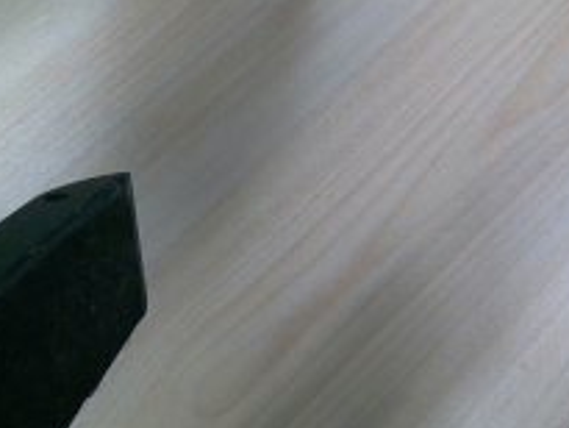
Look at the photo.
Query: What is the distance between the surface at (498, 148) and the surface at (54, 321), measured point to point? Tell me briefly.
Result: About 12.5 centimeters apart.
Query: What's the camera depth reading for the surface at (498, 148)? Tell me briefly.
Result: About 16.1 centimeters.
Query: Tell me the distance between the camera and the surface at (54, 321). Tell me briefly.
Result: Looks like 7.7 centimeters.
